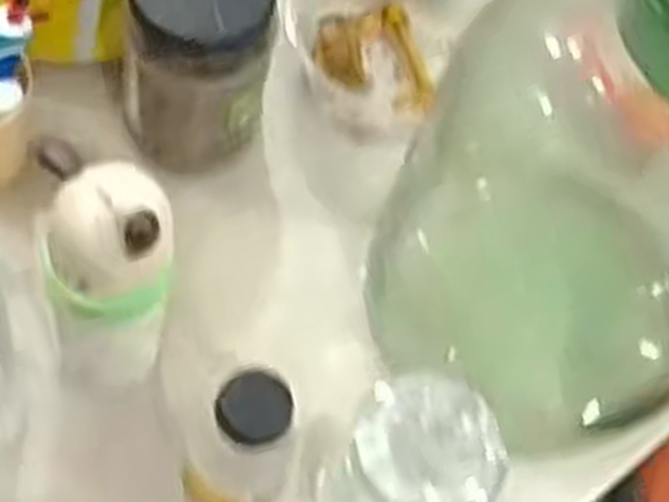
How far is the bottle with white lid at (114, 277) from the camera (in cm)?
66.0
